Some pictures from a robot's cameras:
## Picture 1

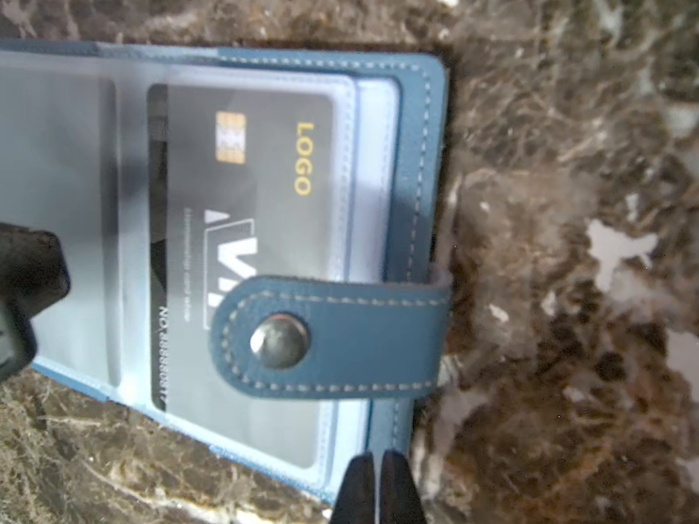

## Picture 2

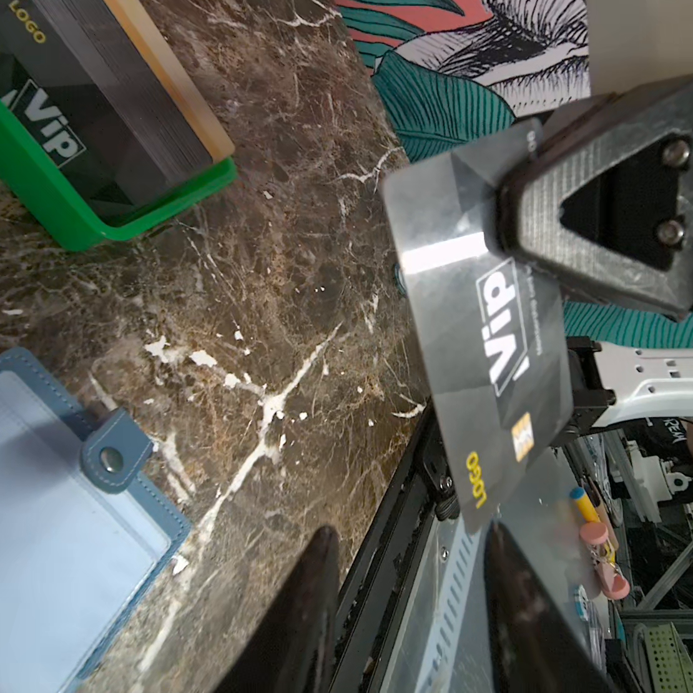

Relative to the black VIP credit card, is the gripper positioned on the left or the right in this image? left
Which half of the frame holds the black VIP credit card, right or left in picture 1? left
